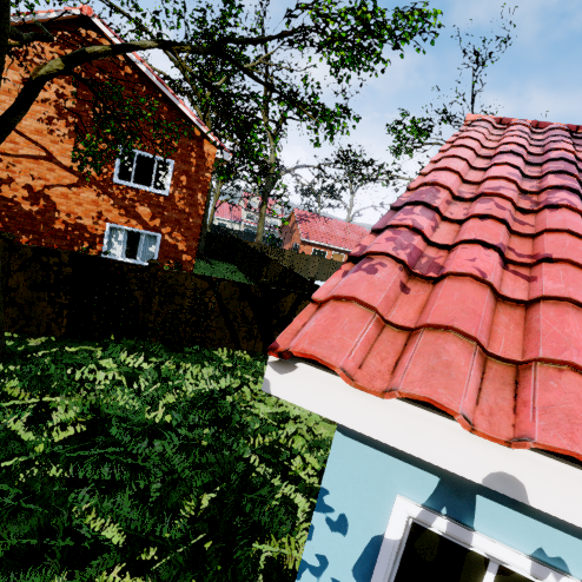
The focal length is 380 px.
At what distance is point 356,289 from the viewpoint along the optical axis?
86.0 inches

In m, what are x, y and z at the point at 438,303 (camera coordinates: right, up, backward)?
(0.85, -0.07, -2.09)

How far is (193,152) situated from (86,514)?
1383 cm

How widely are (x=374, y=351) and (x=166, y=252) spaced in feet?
51.6

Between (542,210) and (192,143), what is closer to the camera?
(542,210)

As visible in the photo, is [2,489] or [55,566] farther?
[2,489]

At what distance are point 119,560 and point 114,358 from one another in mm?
6454

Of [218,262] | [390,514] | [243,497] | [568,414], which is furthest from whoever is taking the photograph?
[218,262]

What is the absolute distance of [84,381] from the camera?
27.1 ft

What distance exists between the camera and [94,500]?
17.8ft

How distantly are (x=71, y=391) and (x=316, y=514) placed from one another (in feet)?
23.7

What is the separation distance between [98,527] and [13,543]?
86cm

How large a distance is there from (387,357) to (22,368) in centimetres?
914

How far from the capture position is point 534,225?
2964mm

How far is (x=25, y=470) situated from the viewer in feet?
18.8

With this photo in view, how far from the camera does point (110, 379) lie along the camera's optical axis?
9361mm

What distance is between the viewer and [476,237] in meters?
2.64

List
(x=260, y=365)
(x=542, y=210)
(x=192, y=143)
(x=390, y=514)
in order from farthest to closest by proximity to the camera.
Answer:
(x=192, y=143)
(x=260, y=365)
(x=542, y=210)
(x=390, y=514)

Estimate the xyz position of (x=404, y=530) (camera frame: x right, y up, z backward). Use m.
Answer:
(0.74, -1.54, -2.34)

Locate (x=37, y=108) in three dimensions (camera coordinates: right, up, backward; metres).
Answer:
(-8.85, 6.40, -14.26)

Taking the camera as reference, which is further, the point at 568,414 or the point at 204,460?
the point at 204,460

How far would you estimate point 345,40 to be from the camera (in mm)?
8592

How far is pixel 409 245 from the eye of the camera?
2628mm
